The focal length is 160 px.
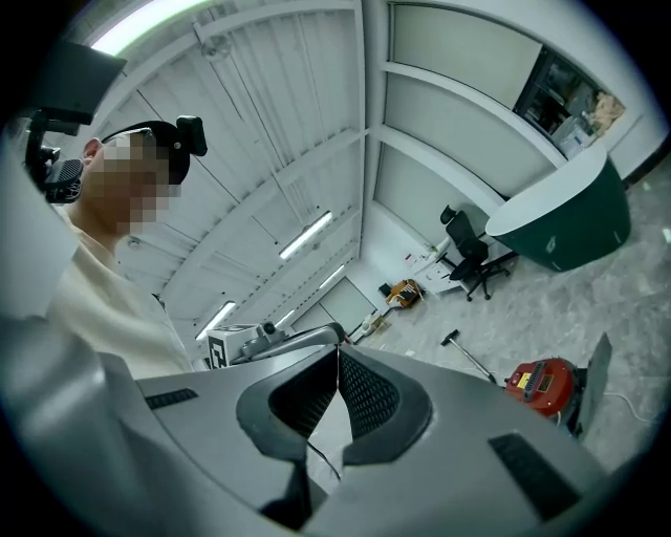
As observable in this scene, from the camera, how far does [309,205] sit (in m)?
2.692

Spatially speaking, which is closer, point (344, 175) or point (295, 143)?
point (295, 143)

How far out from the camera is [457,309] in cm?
195.3

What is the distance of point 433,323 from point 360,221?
3119 mm

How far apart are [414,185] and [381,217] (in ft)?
4.256

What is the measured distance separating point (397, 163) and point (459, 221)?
4.537 ft

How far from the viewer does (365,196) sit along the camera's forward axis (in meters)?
3.505

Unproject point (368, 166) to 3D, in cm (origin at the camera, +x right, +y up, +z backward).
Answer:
(62.0, 194.4, -265.4)

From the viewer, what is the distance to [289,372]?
0.241ft

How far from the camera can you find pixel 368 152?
2.384 metres

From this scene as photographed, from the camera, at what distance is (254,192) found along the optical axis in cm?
173.9

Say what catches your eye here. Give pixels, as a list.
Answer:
- vacuum (544,385)

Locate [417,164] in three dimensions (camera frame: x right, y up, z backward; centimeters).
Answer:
(124.8, 159.6, -199.2)

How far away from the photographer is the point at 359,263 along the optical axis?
5694 mm

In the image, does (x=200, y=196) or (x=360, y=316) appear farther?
(x=360, y=316)

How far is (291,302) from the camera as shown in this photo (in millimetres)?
4954

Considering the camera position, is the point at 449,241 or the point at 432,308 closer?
the point at 449,241

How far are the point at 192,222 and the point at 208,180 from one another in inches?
20.75
